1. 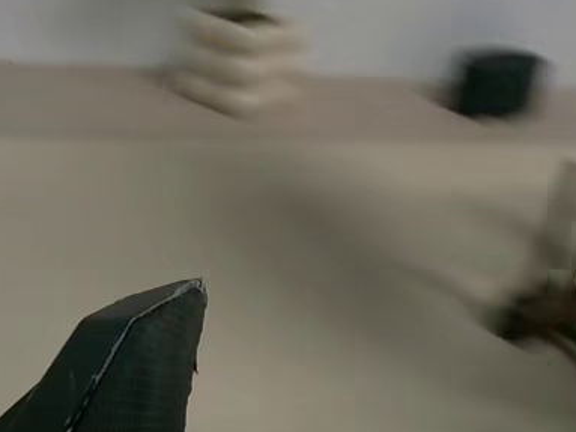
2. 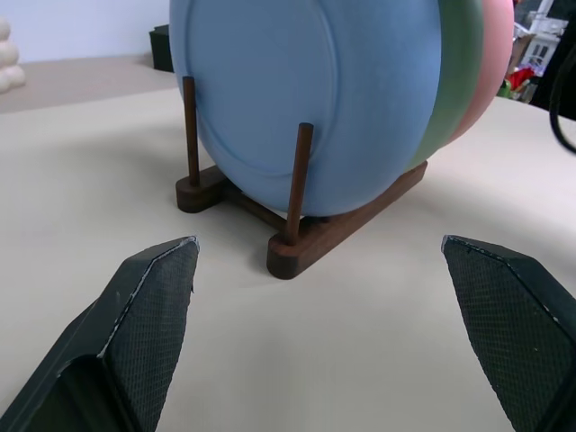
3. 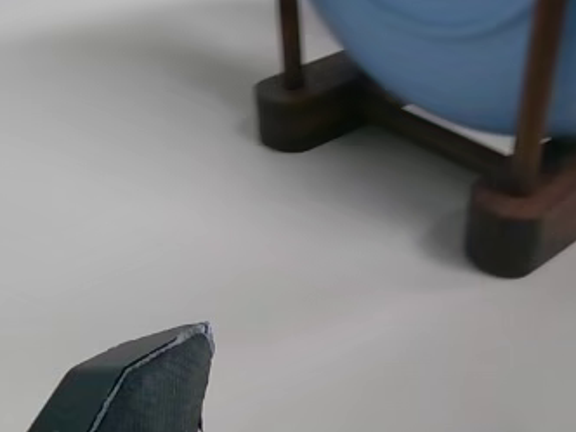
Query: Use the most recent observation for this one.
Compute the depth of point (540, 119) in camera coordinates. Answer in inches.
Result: 6.7
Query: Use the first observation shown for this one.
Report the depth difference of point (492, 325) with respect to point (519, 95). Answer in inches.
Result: -13.5
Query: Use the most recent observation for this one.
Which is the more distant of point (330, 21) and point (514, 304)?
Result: point (330, 21)
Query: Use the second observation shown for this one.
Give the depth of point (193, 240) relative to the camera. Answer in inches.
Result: 4.0
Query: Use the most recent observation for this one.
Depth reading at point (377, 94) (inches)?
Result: 9.7
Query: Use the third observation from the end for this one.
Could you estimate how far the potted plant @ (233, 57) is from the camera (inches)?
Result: 22.0
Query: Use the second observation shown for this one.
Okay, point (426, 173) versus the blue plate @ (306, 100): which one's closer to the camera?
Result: blue plate @ (306, 100)
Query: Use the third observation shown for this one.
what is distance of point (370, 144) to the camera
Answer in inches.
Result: 9.7
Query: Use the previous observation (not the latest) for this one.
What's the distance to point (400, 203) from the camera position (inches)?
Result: 12.3
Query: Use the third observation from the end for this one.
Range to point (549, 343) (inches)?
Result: 11.5
